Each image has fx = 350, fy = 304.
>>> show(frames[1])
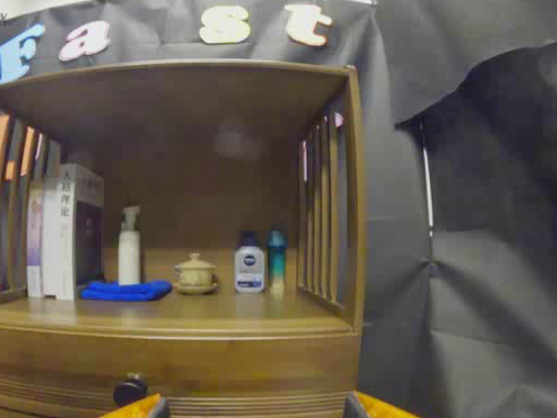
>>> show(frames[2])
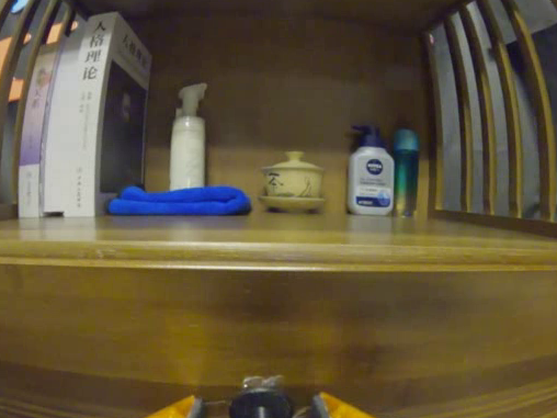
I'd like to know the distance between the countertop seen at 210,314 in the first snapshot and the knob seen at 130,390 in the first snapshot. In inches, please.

7.5 inches

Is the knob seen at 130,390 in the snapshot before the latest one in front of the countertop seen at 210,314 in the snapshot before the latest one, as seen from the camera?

yes

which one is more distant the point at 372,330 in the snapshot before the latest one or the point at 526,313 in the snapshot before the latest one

the point at 372,330 in the snapshot before the latest one

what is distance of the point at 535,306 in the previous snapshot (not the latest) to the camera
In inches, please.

24.5 inches

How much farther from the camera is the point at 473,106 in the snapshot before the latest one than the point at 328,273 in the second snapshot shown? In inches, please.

29.1 inches

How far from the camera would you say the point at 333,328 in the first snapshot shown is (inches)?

15.8 inches

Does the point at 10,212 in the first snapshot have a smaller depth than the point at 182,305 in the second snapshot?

no

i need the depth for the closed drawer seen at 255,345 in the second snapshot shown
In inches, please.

5.2 inches

